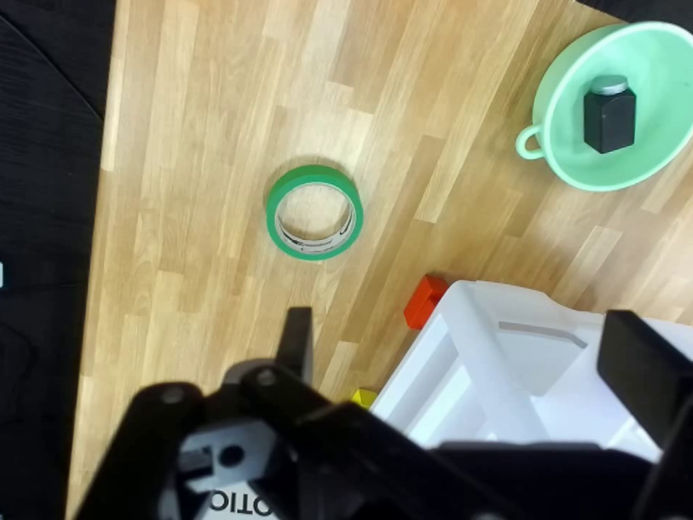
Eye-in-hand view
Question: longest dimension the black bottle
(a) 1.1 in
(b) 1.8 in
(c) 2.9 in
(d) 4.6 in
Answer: (c)

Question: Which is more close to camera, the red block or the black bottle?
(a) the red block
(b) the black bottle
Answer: (b)

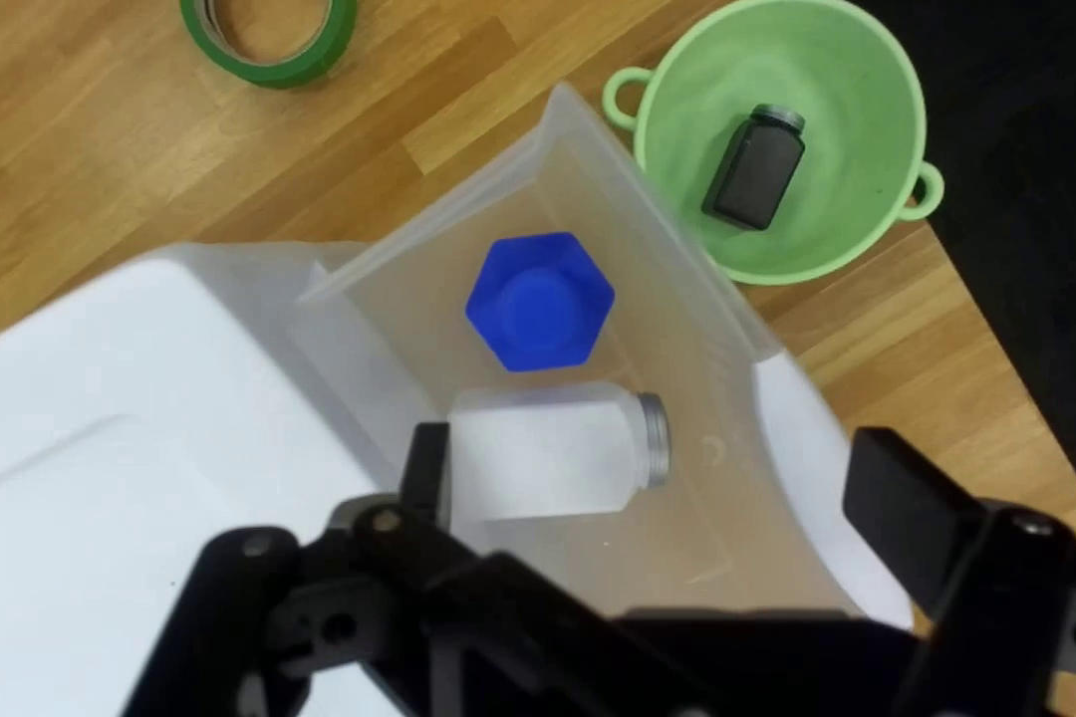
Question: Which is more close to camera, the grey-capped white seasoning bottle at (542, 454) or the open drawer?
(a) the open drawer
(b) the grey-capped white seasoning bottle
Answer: (b)

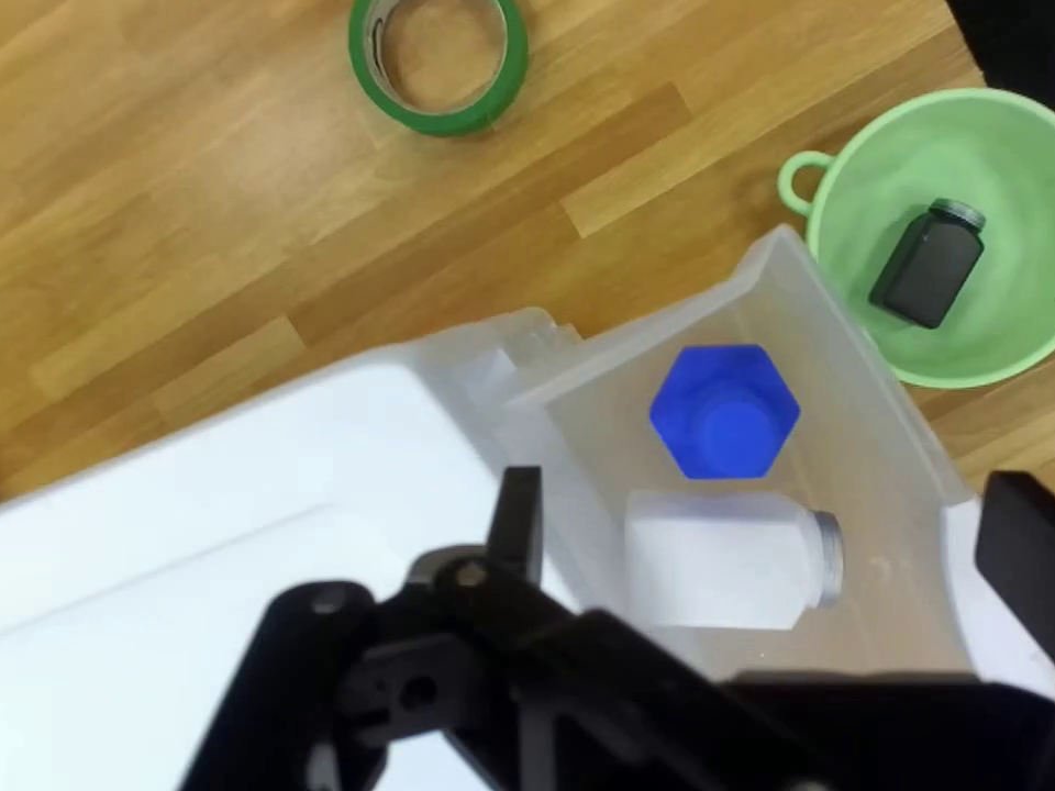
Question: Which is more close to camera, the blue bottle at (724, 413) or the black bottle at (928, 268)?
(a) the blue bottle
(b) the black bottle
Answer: (a)

